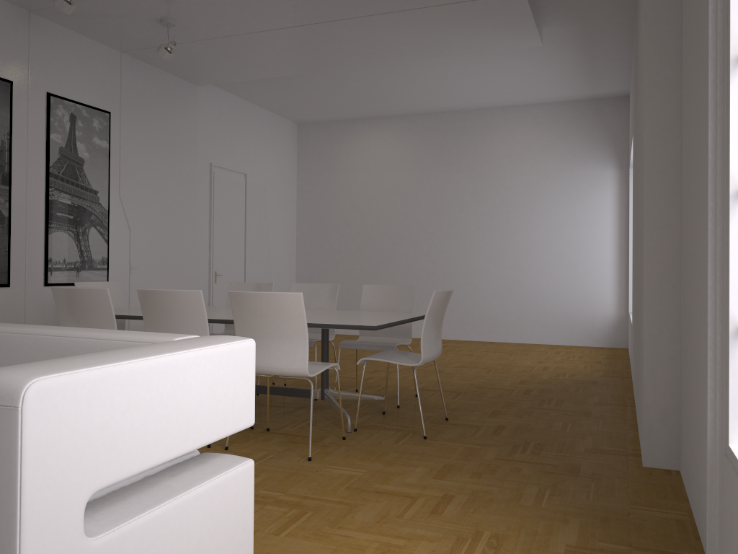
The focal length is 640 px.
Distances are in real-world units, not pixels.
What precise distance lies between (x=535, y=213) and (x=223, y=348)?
816 cm

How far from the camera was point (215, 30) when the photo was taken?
6.10 metres

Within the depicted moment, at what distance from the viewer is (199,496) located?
162 cm

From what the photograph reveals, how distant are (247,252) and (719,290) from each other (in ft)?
25.8

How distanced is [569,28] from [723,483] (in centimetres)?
548

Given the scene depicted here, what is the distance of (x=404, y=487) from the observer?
122 inches

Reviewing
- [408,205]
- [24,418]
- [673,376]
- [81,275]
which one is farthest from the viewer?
[408,205]

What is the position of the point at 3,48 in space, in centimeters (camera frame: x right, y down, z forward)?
(-311, -183, 545)

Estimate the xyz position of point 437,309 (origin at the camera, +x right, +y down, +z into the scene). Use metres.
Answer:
(0.44, 0.30, 4.13)

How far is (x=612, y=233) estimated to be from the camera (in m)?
8.93

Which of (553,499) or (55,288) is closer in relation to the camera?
(553,499)

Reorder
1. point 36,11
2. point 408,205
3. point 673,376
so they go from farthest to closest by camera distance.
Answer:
point 408,205, point 36,11, point 673,376

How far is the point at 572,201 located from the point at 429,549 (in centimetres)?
750

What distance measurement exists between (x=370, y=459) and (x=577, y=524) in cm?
123

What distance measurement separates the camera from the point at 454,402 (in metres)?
5.09

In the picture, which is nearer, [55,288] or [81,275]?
[55,288]

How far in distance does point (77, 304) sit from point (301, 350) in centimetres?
159

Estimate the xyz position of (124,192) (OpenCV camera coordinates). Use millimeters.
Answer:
(-2597, -749, 6782)

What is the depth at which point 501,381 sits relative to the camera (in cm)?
608

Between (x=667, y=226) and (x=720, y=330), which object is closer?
(x=720, y=330)

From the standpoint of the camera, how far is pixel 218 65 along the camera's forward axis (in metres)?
7.14

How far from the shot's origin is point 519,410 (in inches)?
191

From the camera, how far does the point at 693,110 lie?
9.31ft
